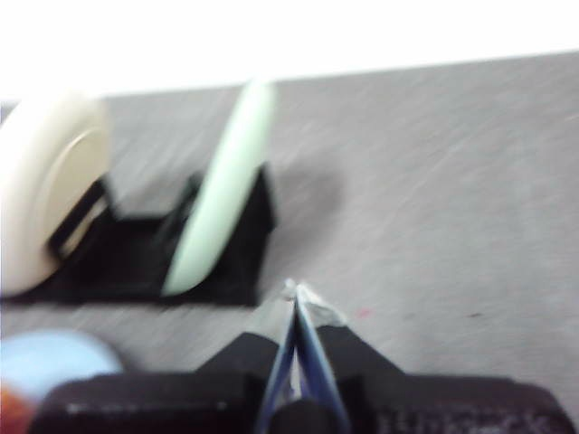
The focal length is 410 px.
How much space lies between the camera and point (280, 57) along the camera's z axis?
2.446 feet

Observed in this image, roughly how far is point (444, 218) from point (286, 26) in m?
0.47

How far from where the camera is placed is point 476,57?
27.97 inches

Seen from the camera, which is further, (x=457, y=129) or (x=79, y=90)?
(x=457, y=129)

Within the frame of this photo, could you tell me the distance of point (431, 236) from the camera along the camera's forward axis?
405mm

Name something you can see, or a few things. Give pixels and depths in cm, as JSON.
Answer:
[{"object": "white plate", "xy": [45, 190], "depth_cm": 32.1}, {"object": "green plate", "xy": [222, 190], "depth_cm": 26.3}, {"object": "apple", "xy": [10, 410], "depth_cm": 25.0}]

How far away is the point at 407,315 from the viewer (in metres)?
0.34

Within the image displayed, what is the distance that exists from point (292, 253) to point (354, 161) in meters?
0.17

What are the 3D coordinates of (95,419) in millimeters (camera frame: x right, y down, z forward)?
(-26, 26, 53)

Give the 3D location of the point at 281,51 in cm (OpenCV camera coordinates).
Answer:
(-2.7, -29.8, 73.8)

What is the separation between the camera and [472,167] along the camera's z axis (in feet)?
1.58

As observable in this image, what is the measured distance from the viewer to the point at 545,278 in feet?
1.15

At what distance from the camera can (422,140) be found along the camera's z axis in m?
0.54

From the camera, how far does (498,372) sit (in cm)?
29.4

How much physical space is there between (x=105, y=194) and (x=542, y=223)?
0.44 m

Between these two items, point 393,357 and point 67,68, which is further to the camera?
point 67,68

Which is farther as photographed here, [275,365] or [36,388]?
[36,388]

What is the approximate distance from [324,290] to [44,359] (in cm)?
24.1
